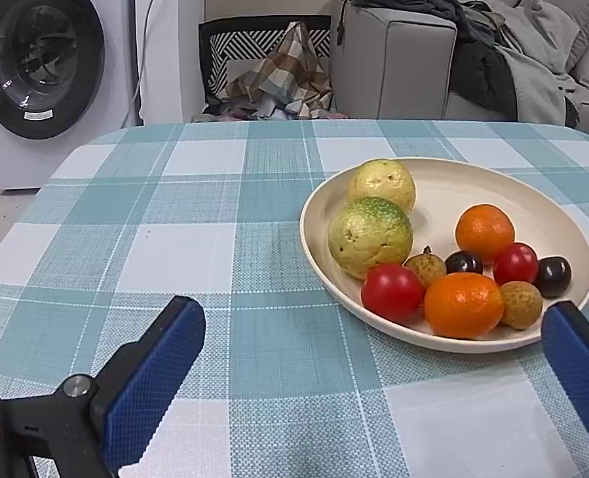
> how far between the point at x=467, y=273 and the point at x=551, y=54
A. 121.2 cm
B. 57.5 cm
A. 121.2 cm
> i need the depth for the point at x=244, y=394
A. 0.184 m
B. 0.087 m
A. 0.184 m
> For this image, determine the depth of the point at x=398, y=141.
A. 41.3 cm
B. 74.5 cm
A. 41.3 cm
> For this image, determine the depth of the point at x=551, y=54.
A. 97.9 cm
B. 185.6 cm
A. 97.9 cm
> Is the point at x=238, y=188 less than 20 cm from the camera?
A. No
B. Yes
A. No
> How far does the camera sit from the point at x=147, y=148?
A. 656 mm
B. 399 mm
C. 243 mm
B. 399 mm
